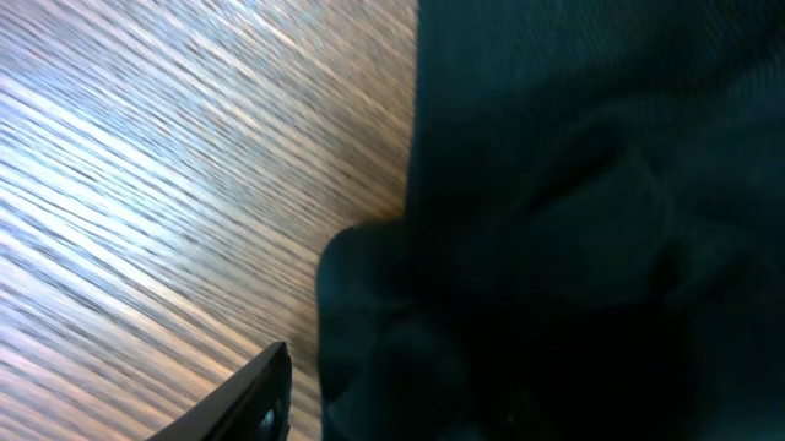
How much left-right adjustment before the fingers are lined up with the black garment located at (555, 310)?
Right by 0.040 metres.
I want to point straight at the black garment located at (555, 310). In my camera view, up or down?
Up.
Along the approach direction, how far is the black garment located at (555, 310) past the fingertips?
Around 0.006 metres.
